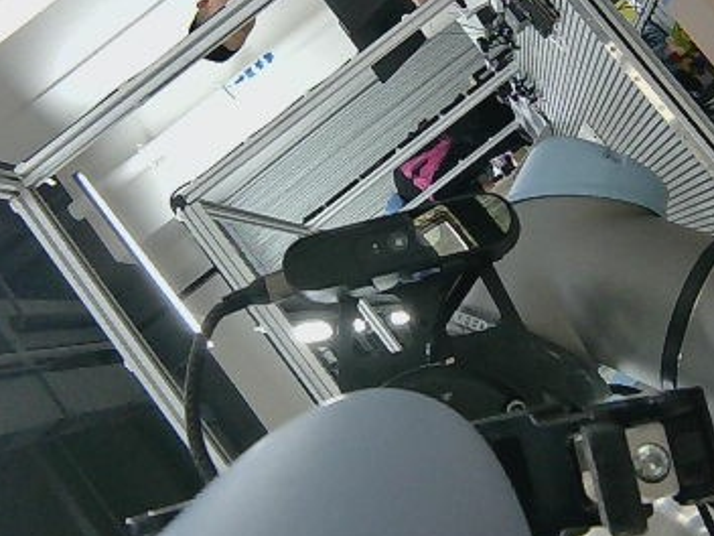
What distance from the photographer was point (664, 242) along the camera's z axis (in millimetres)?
438

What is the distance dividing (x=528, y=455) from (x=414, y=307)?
112 mm

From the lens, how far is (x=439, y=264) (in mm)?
365

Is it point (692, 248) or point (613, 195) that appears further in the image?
point (613, 195)

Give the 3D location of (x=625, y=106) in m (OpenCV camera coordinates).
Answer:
(0.581, -0.348, 1.962)

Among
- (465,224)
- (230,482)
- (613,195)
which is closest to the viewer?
(230,482)

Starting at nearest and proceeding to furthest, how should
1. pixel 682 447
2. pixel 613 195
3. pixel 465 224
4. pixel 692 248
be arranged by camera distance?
pixel 682 447, pixel 465 224, pixel 692 248, pixel 613 195

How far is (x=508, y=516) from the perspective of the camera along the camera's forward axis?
0.485ft

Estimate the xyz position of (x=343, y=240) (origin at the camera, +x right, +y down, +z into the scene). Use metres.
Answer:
(-0.005, -0.011, 0.369)

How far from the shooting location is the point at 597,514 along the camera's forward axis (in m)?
0.266

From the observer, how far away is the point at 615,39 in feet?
5.677

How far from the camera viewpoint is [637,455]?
0.885 ft

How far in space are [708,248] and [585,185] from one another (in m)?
0.084

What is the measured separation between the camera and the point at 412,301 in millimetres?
374

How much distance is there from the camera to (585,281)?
0.446 meters

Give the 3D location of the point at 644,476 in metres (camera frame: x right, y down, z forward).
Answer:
(0.083, 0.060, 0.269)

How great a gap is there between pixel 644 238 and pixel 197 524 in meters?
0.356

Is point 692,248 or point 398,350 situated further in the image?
point 692,248

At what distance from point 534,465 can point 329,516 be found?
0.155 metres

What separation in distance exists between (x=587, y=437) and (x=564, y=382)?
8.9cm

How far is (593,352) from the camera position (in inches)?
17.77

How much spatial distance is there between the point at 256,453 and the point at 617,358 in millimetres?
323

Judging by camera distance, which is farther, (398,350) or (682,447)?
(398,350)
